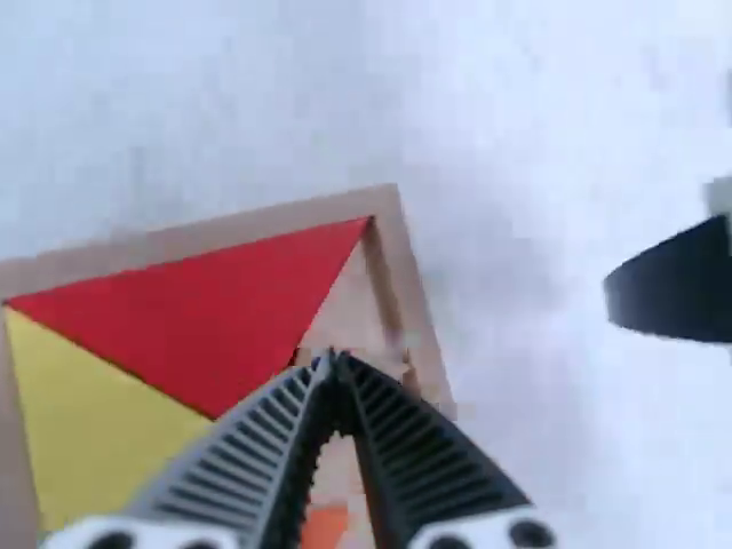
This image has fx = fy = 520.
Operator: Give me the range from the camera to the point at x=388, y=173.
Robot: 166 mm.
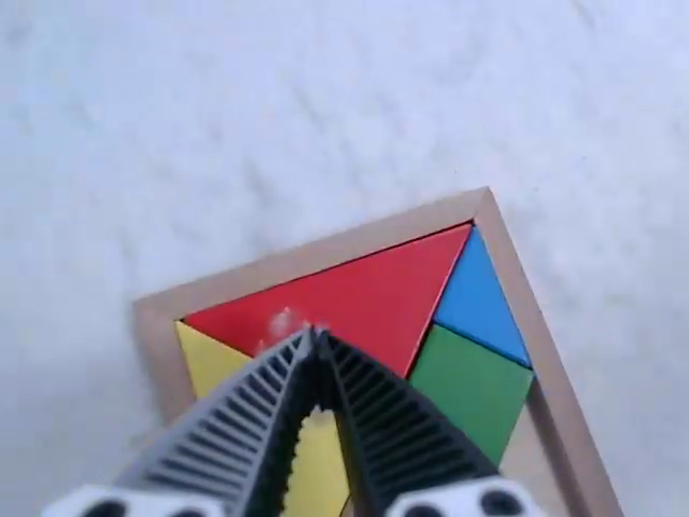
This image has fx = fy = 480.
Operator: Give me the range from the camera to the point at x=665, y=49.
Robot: 182 mm.
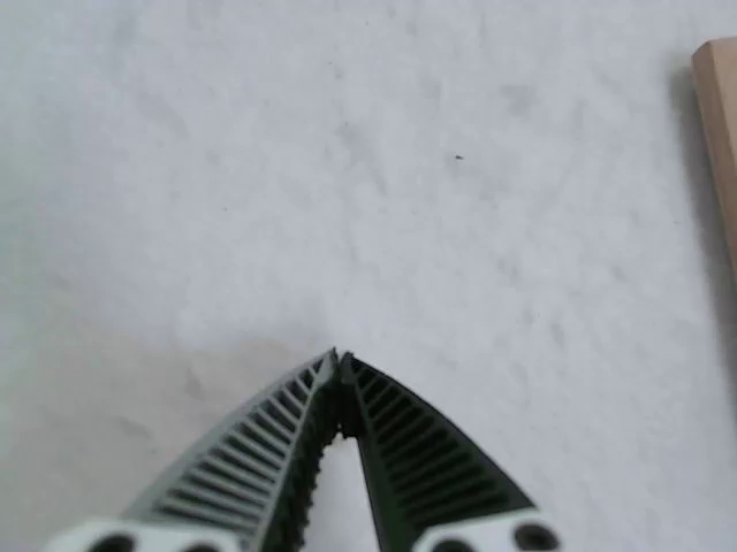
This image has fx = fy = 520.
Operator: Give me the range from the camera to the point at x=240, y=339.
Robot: 133 mm.
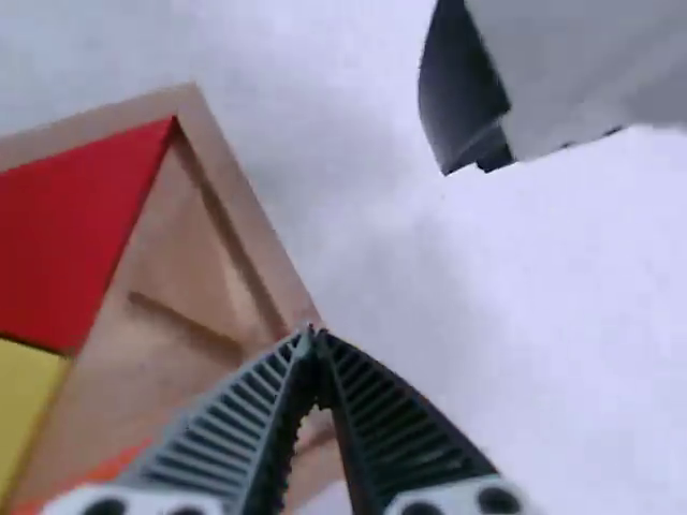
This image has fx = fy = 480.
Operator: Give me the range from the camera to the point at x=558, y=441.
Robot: 154 mm.
